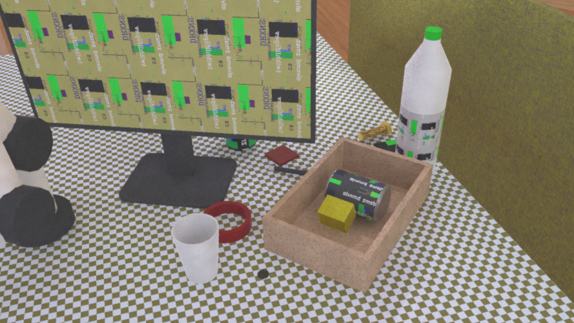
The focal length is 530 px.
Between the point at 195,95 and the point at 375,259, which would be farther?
the point at 195,95

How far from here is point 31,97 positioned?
3.483ft

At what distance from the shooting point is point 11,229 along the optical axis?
2.568 ft

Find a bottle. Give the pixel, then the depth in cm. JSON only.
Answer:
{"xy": [424, 99], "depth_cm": 101.7}

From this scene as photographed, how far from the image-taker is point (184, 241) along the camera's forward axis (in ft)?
2.952

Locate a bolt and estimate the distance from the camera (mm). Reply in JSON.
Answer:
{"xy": [376, 131], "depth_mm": 1240}

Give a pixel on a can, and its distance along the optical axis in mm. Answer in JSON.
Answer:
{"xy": [360, 194], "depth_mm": 978}

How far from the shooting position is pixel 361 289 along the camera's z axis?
873 millimetres

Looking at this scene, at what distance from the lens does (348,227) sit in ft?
3.232

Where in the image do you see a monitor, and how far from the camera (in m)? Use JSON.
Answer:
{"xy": [170, 79], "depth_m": 0.989}

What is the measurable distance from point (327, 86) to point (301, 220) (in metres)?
0.568

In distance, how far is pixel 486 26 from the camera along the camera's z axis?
1.229 metres

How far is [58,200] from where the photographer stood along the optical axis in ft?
3.391

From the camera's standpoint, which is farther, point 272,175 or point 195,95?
point 272,175

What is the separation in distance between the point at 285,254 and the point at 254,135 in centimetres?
24.2

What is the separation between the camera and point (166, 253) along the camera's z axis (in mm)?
958

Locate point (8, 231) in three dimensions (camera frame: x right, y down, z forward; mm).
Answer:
(-413, 104, 787)

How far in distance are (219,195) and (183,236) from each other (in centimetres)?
19.2

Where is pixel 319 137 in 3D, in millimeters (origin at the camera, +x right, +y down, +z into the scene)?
(78, -56, 1262)

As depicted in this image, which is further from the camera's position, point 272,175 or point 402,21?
point 402,21

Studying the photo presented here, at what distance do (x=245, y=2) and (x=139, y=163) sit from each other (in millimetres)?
471
